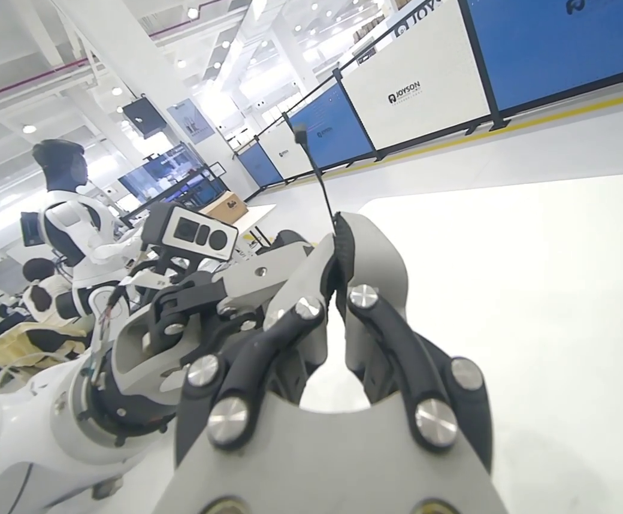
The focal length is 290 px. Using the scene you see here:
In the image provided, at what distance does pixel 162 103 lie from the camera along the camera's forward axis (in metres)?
4.450

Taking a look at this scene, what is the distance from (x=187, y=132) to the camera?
14.969ft

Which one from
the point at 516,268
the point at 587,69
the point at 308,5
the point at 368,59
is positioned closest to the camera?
the point at 516,268

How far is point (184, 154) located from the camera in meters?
4.382

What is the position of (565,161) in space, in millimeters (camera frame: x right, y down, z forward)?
(1381, -517, 1268)

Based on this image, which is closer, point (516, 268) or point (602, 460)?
point (602, 460)

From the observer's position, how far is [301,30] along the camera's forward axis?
5093mm

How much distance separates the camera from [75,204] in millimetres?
1313

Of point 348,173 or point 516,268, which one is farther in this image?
point 348,173

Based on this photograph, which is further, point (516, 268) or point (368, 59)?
point (368, 59)

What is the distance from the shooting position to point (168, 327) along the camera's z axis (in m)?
0.184

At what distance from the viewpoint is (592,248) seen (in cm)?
27.3

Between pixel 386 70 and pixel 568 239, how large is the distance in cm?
256.5

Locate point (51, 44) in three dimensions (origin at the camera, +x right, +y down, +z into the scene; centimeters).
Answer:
(-426.8, -354.4, 467.9)

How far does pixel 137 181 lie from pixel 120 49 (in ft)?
6.772

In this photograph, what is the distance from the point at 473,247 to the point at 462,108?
7.589 feet

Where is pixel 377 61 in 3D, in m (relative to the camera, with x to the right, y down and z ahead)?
(0.609, -1.757, 2.230)

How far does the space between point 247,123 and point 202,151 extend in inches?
56.39

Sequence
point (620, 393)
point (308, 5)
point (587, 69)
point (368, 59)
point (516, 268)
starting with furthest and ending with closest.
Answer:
1. point (308, 5)
2. point (368, 59)
3. point (587, 69)
4. point (516, 268)
5. point (620, 393)

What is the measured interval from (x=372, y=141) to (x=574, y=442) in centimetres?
309.4

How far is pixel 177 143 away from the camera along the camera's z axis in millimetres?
4704

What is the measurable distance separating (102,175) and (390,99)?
5.342 metres

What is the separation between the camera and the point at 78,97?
16.983 ft
